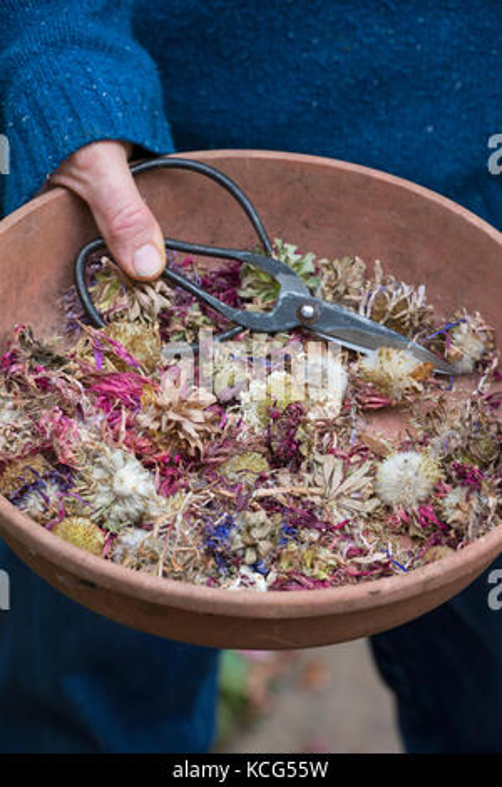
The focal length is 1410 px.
need width of the aster flower head at pixel [117, 489]
Round it.
3 centimetres.
Give me the longest visible dimension of the scissor blade at pixel [370, 335]. Round it.
7 centimetres.
What's the biggest dimension of the scissors? Round it.
17 centimetres.
At what distance from the camera does the scissors appear? Round it.
63 centimetres.
